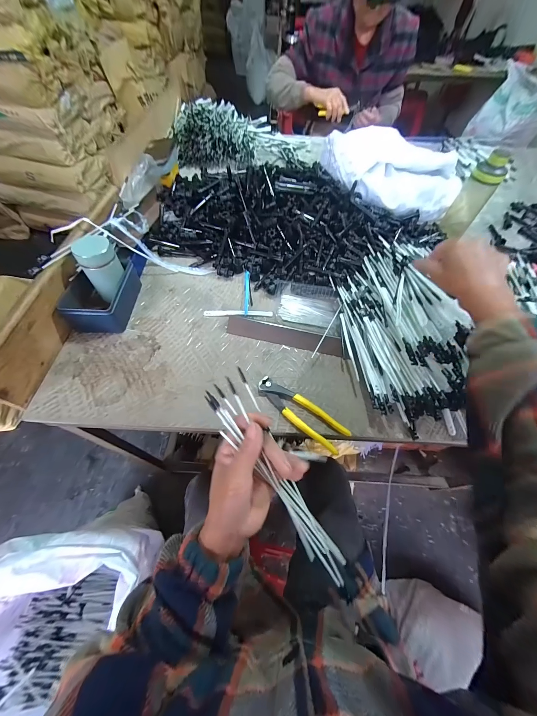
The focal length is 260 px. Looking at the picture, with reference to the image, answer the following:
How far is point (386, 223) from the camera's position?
0.643 metres

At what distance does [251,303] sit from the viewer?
556 millimetres

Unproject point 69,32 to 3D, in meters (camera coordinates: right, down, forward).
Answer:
(-1.269, -2.071, 1.629)

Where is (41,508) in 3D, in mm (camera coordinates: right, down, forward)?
(-996, 660, 1126)

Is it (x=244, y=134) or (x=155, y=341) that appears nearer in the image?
(x=155, y=341)

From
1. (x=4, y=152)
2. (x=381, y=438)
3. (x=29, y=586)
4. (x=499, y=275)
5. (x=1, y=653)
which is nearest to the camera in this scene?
(x=499, y=275)

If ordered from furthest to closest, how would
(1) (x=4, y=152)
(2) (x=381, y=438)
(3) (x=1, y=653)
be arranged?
(1) (x=4, y=152) > (3) (x=1, y=653) > (2) (x=381, y=438)

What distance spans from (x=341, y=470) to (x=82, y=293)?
671 millimetres

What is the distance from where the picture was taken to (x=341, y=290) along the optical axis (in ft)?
1.697

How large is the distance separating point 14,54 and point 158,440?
7.051ft

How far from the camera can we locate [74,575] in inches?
19.82

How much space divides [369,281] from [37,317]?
59.9cm

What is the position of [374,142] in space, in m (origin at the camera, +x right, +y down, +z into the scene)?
(0.292, -0.594, 0.707)

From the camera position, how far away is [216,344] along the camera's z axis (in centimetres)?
49.9

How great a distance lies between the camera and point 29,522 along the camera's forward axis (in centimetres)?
109.5

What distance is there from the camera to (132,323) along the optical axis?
1.710 feet

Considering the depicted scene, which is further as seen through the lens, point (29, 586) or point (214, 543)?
point (29, 586)

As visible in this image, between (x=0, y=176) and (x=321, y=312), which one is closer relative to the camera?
(x=321, y=312)

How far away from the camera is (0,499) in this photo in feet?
3.772

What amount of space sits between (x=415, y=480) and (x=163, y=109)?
1734 millimetres

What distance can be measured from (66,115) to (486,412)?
8.651ft

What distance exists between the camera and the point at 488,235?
0.763m

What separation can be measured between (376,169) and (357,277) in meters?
0.390
